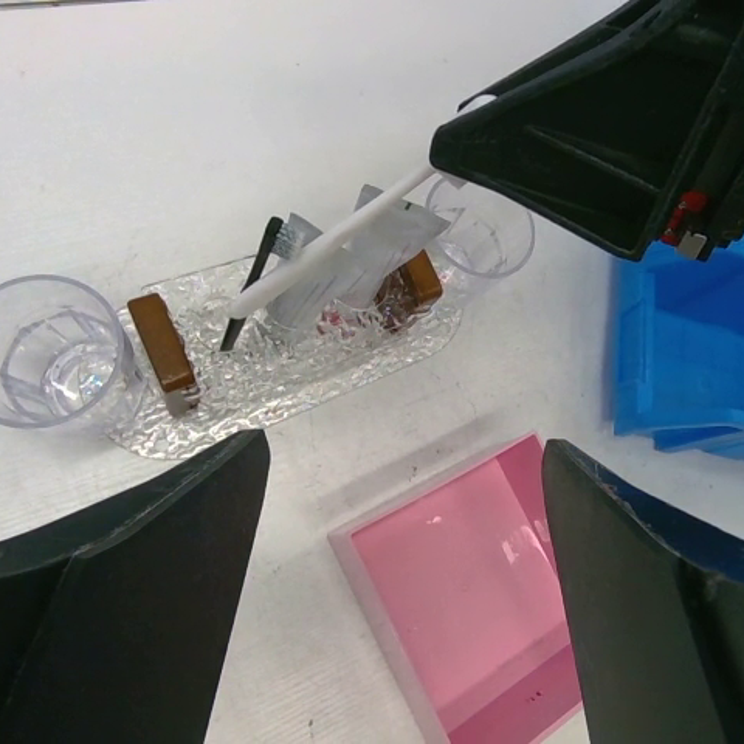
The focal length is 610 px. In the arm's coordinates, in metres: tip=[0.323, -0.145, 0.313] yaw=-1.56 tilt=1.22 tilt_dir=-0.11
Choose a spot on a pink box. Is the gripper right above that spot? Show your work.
Pink box: pixel (448, 566)
Where the gripper would land: (276, 528)
Offset right in the picture ~ 0.125 m
Offset up in the picture ~ -0.022 m
Picture right, in the arm's axes = (cos(yaw), sin(yaw)) = (cos(-1.56), sin(-1.56)) = (0.011, -1.000)
Picture up, in the arm's axes = (-sin(yaw), cos(yaw)) = (1.000, 0.011)
Move = offset right * picture right + offset up * picture up = 0.125 * (0.011, -1.000) + (-0.022) * (1.000, 0.011) = (-0.021, -0.125) m
Target = tip + move = (0.323, -0.145) + (-0.021, -0.125) = (0.302, -0.270) m
Length of the move = sqrt((-0.021)**2 + (-0.125)**2) = 0.127 m
Lined up (within 0.02 m)? 0.127 >= 0.02, so no
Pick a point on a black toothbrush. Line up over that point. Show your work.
Black toothbrush: pixel (231, 340)
Where the gripper would land: (276, 528)
Offset right in the picture ~ -0.044 m
Offset up in the picture ~ 0.108 m
Picture right, in the arm's axes = (cos(yaw), sin(yaw)) = (cos(-1.56), sin(-1.56)) = (0.011, -1.000)
Picture up, in the arm's axes = (-sin(yaw), cos(yaw)) = (1.000, 0.011)
Move = offset right * picture right + offset up * picture up = -0.044 * (0.011, -1.000) + 0.108 * (1.000, 0.011) = (0.108, 0.045) m
Target = tip + move = (0.323, -0.145) + (0.108, 0.045) = (0.431, -0.100) m
Length of the move = sqrt(0.108**2 + 0.045**2) = 0.117 m
Lined up before the move (within 0.02 m)? 0.117 >= 0.02, so no
